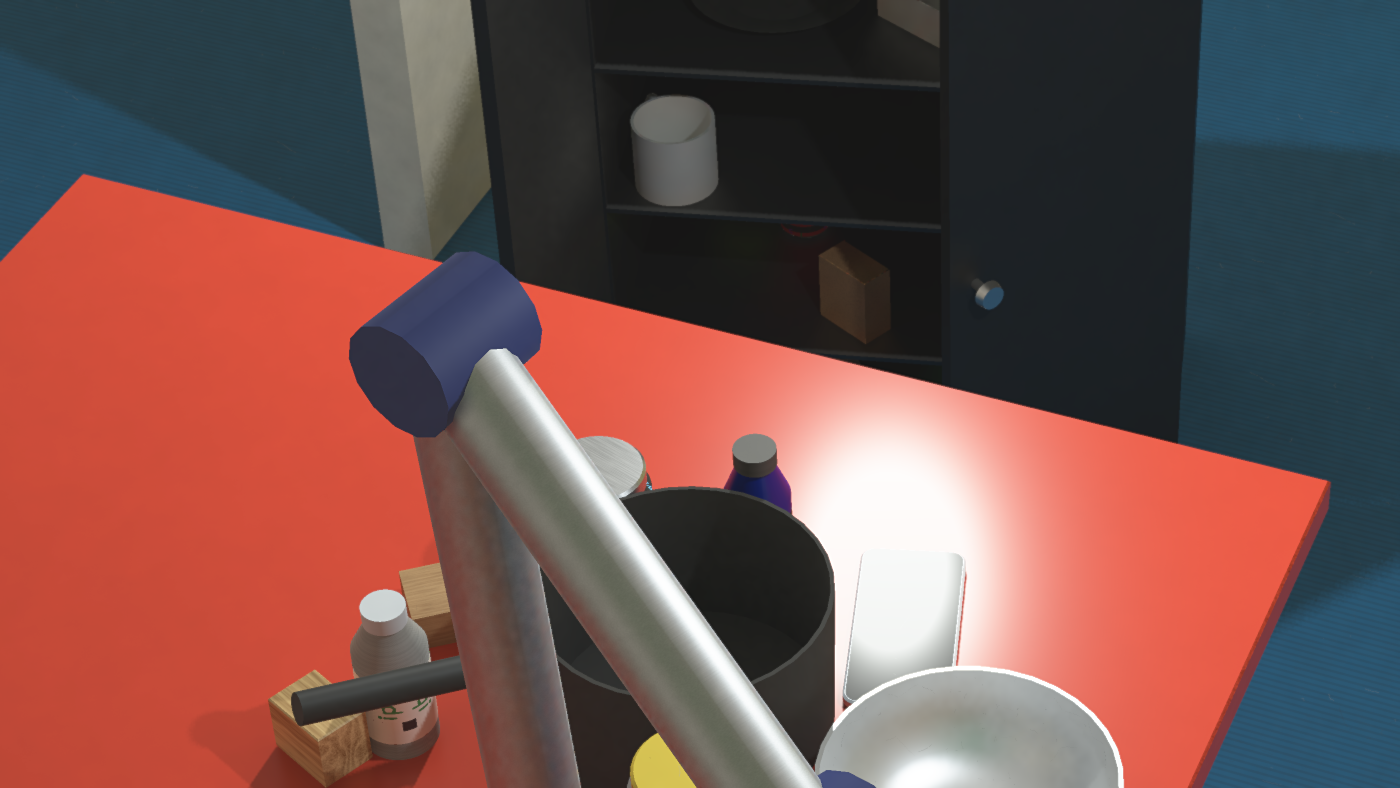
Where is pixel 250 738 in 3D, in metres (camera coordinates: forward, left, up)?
(2.311, 0.302, -0.232)

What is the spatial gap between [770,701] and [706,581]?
191 mm

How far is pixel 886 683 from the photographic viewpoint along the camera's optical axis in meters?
2.238

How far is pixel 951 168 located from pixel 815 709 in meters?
0.970

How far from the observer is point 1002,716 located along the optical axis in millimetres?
2248

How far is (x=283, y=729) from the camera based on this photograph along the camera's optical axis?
2.280m

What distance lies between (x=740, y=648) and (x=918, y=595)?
5.13 inches

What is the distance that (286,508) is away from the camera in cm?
248.5

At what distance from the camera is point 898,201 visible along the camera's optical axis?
135.56 inches

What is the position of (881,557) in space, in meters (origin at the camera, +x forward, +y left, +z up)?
(2.402, -0.127, -0.114)

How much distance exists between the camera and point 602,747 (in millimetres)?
2211

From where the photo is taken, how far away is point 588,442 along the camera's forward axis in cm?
235.9

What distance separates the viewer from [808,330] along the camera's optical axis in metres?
3.566

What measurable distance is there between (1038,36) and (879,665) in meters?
0.920

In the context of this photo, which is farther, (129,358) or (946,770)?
(129,358)

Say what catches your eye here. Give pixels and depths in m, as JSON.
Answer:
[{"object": "phone", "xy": [903, 617], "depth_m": 2.356}, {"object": "block", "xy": [321, 740], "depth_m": 2.245}]

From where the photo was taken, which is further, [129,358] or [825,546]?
[129,358]

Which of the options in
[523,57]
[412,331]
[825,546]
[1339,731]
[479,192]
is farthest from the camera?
[479,192]
